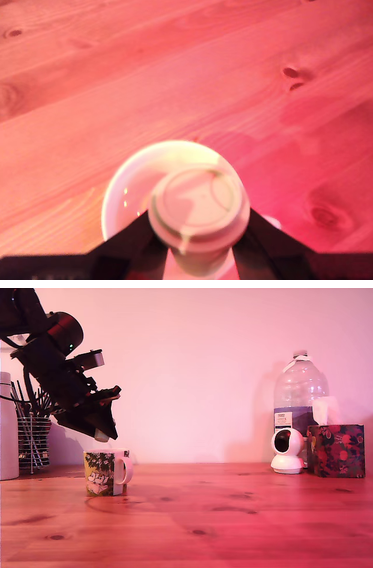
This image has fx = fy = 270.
[INFO] range offset the point at (55, 101) behind the cup at (122, 186) (centimetres): 9.8
[INFO] measured depth of the capsule at (197, 208) (centimetres): 9.0
[INFO] range to the point at (295, 201) (centimetres): 24.0
[INFO] depth of the point at (202, 148) (centimetres): 16.8
[INFO] camera range to the point at (352, 216) (centimetres): 23.9
[INFO] the point at (216, 41) depth from viewpoint (centimetres): 30.3
